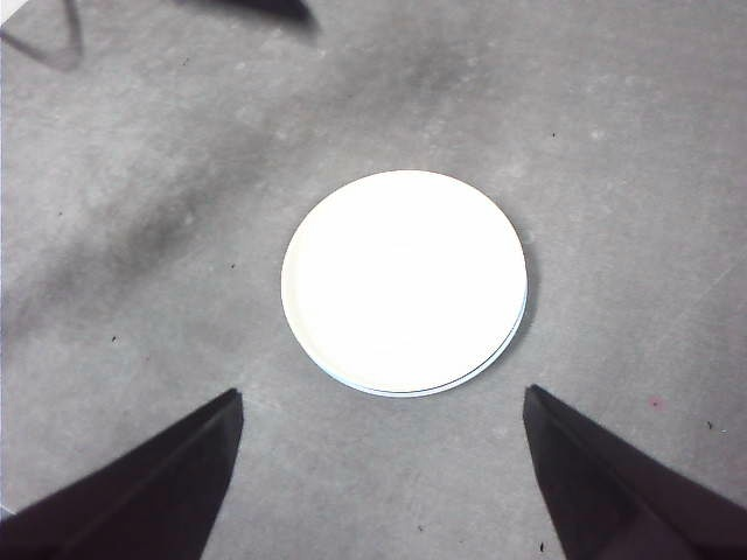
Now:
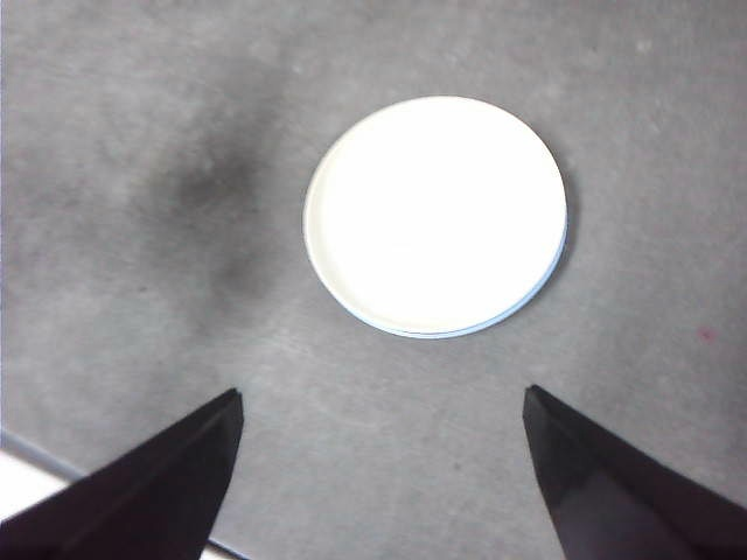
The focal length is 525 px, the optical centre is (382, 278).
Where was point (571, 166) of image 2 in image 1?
[531, 239]
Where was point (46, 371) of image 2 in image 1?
[6, 419]
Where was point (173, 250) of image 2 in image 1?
[147, 301]
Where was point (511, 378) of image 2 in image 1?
[475, 440]
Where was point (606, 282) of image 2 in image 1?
[563, 349]
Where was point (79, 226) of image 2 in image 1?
[54, 274]
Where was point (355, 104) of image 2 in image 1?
[334, 171]
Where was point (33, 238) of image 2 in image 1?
[5, 283]
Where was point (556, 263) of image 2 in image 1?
[517, 327]
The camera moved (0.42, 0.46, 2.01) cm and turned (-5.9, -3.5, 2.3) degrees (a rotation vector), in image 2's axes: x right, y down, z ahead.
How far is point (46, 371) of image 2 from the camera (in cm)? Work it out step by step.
Same point in image 1: (6, 419)
Lens distortion: small
Corrected for the turn = (6, 419) rotated by (5.9, 3.5, -2.3) degrees = (65, 371)
Disparity in x = 65 - 46 = 19 px
Pixels from centre = 65 - 382 = -317 px
Depth = (focal length × move right - pixels from centre × move ahead) / disparity = (525 × 0.42 - (-317) × 2.01) / 19 = (220.5 - (-637.17)) / 19 = 857.67 / 19 = 45.1 cm
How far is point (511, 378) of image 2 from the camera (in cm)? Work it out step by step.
Same point in image 1: (475, 440)
Lens distortion: small
Corrected for the turn = (475, 440) rotated by (5.9, 3.5, -2.3) degrees = (511, 380)
Disparity in y = 380 - 378 = 2 px, too small to triangulate
Depth ≈ 37.9 cm
